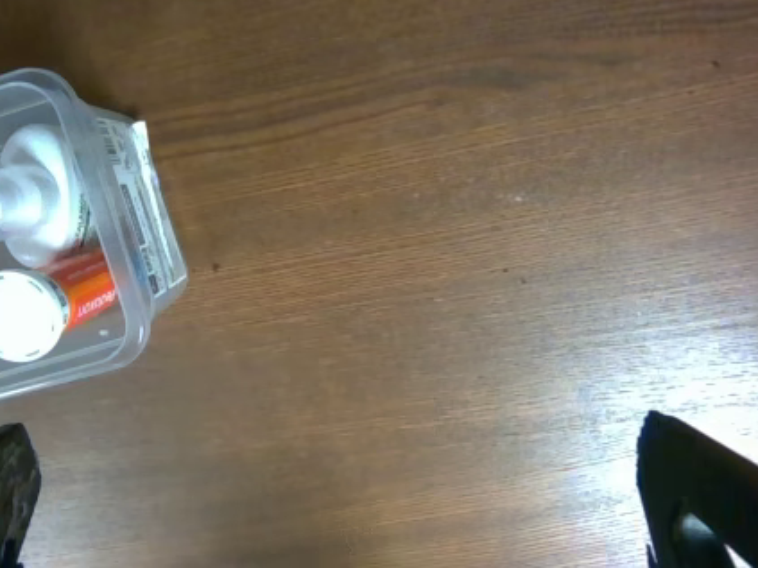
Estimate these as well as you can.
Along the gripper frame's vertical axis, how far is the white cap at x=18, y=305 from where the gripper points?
down: 3.6 centimetres

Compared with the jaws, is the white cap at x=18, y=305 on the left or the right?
left

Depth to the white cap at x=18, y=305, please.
20.8 centimetres

